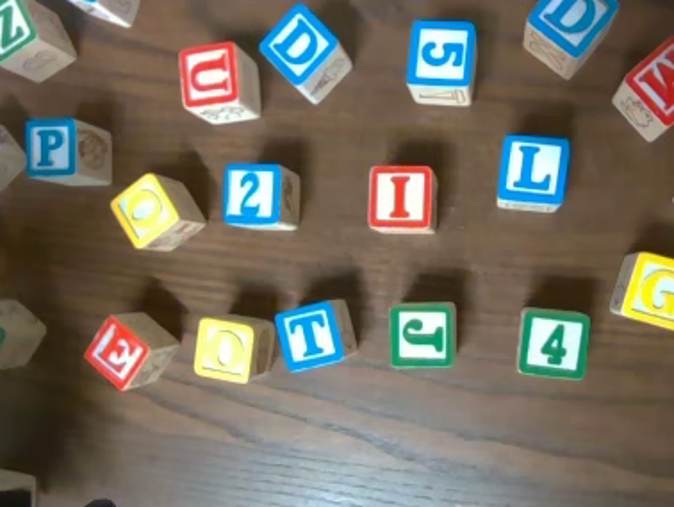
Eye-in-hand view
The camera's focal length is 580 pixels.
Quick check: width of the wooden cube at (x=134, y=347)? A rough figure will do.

4 centimetres.

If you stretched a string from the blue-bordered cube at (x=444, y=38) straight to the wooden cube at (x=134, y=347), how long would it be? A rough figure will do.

22 centimetres.

